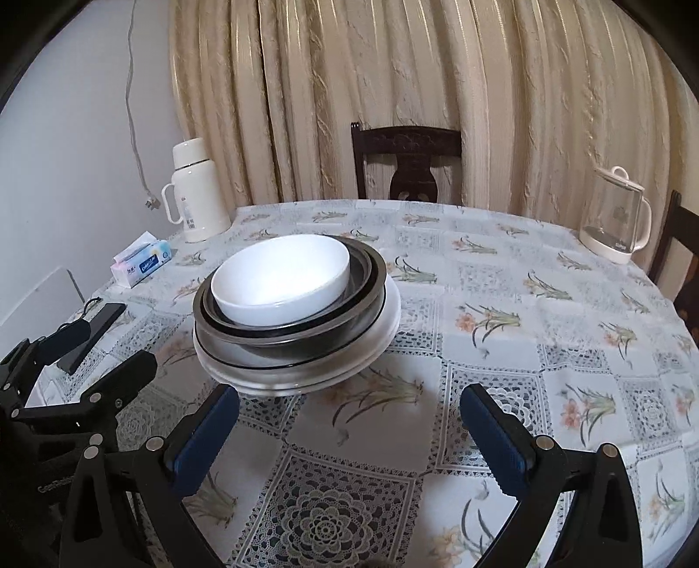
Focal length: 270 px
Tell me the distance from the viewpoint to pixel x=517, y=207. 27.0 inches.
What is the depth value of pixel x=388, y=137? 29.0 inches.
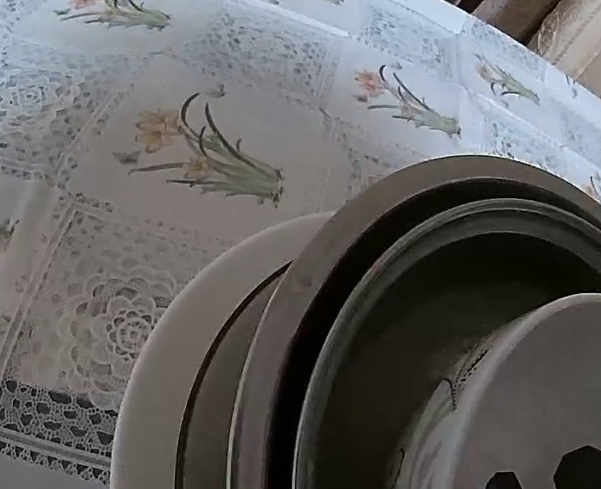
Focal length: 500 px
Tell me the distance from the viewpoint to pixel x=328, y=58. 12.5 inches.
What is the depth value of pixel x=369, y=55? 13.4 inches.
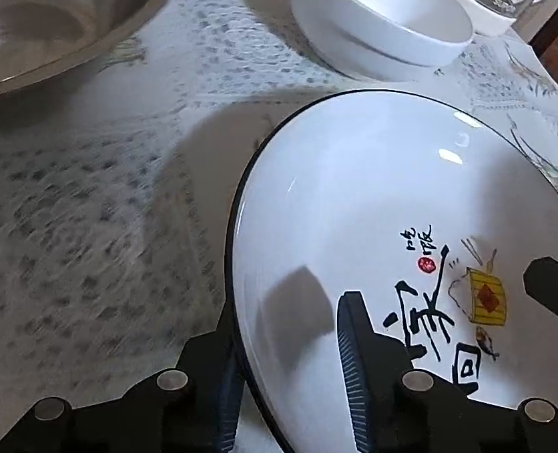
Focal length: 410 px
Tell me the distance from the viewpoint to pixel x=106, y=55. 6.8 inches.
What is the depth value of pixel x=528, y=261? 6.9 inches.
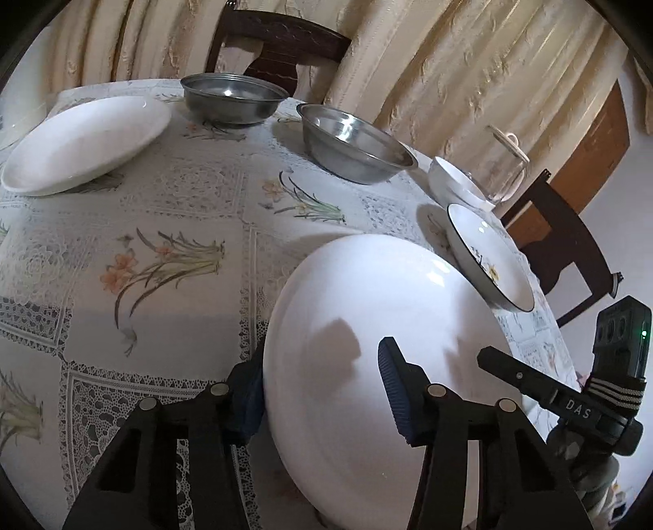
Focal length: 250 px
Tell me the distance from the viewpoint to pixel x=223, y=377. 4.2 inches.
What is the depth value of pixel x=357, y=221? 9.1 inches.
